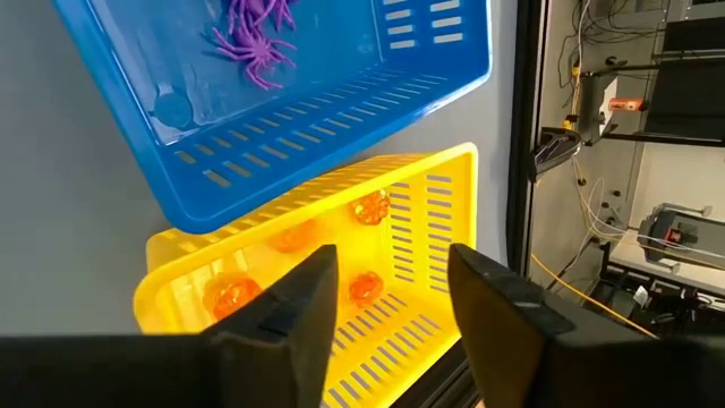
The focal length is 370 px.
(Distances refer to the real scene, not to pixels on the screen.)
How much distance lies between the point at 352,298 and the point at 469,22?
0.509 ft

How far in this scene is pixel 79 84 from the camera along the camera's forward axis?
11.5cm

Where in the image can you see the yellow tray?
(339,282)

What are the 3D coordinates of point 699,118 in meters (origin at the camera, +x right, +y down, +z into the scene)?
(2.641, -0.649, 2.811)

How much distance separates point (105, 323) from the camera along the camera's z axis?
134 millimetres

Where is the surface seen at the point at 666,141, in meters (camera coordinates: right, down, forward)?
(2.644, -0.526, 3.111)

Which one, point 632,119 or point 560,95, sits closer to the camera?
point 560,95

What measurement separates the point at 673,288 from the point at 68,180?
2.50 metres

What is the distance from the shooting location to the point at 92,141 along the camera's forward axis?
119mm

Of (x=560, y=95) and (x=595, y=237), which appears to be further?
(x=595, y=237)

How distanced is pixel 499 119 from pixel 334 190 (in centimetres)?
21.7

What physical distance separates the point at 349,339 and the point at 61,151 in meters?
0.16

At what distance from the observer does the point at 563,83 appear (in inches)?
95.53

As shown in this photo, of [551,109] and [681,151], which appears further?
[681,151]

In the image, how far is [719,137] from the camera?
2.77m

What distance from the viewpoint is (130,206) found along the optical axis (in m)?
0.13

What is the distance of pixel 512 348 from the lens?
0.07 m

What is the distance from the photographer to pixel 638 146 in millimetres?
3679
